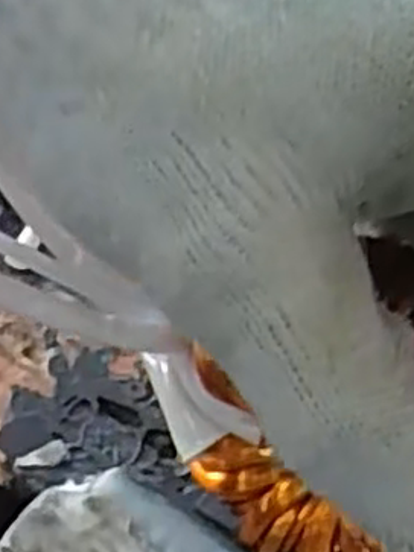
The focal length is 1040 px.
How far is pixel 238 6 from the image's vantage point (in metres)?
0.17

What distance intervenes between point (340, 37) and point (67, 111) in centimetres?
4.4

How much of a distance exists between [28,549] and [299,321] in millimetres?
102

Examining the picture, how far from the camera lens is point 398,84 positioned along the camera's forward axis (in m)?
0.17

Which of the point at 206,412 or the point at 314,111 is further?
the point at 206,412

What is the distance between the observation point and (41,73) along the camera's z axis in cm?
17.0

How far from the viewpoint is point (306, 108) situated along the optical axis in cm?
16.4

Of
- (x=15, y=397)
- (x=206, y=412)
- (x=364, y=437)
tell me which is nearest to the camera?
(x=364, y=437)

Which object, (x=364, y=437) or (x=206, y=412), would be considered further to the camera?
(x=206, y=412)

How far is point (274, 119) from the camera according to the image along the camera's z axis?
0.536 ft

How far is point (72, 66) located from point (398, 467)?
0.267ft

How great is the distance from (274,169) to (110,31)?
33mm

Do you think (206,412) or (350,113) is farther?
(206,412)

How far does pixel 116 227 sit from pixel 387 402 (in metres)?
0.05

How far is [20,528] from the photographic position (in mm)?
230

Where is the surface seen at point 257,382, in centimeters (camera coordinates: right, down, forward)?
(0.8, 1.7, 16.7)

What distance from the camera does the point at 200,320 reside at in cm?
16.8

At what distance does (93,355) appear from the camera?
1.395ft

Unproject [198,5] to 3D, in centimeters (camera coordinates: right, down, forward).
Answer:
(-0.1, -4.1, 16.6)

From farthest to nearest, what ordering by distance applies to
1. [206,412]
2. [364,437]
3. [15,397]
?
1. [15,397]
2. [206,412]
3. [364,437]

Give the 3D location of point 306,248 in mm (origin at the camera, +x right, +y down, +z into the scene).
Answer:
(16, -4, 164)

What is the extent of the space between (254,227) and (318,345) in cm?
2.1

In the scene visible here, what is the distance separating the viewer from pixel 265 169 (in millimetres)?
163
